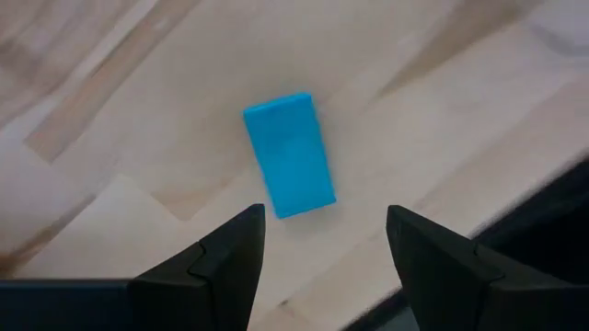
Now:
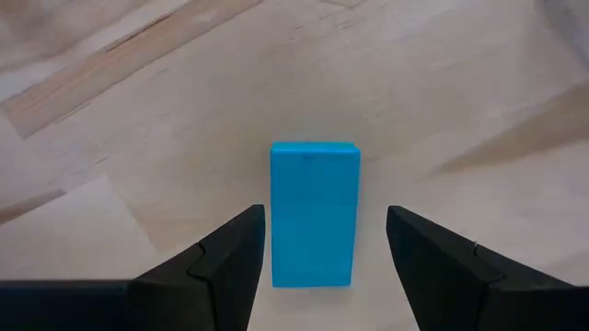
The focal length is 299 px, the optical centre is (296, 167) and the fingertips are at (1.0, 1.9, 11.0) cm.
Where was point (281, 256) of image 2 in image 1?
[277, 193]
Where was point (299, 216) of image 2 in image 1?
[278, 156]
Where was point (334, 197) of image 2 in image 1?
[300, 134]
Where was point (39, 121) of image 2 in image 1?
[58, 145]
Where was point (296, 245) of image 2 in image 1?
[283, 178]
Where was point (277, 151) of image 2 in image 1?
[248, 113]
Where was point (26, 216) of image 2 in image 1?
[70, 226]
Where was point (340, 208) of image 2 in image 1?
[309, 144]
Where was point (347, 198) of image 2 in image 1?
[311, 132]
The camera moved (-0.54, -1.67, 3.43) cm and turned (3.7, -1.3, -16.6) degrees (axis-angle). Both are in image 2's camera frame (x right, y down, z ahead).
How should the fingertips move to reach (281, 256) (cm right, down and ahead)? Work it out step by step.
Same point in image 1: (277, 193)
Lens distortion: small
Corrected for the turn = (277, 193) rotated by (-3.7, 1.3, 16.6) degrees = (274, 207)
Parallax in y = 207 - 256 = -49 px
Pixels from centre = 207 - 167 = 40 px
Depth = (focal length · move down - pixels from centre · move ahead) / parallax = (299 · (-1.67) - 40 · 3.43) / (-49) = (-499.33 - 137.2) / (-49) = -636.53 / (-49) = 13.0 cm
Right of the camera = (x - centre x) · depth / focal length = (281 - 296) · 13.0 / 299 = -0.7 cm
Down from the camera = (y - centre y) · depth / focal length = (256 - 167) · 13.0 / 299 = 3.9 cm
From the fingertips = (right, down, depth) - fingertips = (-0.7, 3.9, 13.0) - (1.0, 1.9, 11.0) = (-1.7, 2.0, 2.0) cm
Between the fingers? no
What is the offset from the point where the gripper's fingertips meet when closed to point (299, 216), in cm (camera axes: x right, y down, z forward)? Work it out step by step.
Same point in image 1: (278, 156)
Lens distortion: small
Corrected for the turn = (278, 156) rotated by (-3.7, 1.3, 16.6) degrees = (286, 171)
Parallax in y = 171 - 216 = -45 px
Pixels from centre = 171 - 167 = 4 px
Depth = (focal length · move down - pixels from centre · move ahead) / parallax = (299 · (-1.67) - 4 · 3.43) / (-45) = (-499.33 - 13.72) / (-45) = -513.05 / (-45) = 11.4 cm
Right of the camera = (x - centre x) · depth / focal length = (299 - 296) · 11.4 / 299 = 0.1 cm
Down from the camera = (y - centre y) · depth / focal length = (216 - 167) · 11.4 / 299 = 1.9 cm
From the fingertips = (right, down, depth) - fingertips = (0.1, 1.9, 11.4) - (1.0, 1.9, 11.0) = (-0.9, 0.0, 0.4) cm
Between the fingers? yes
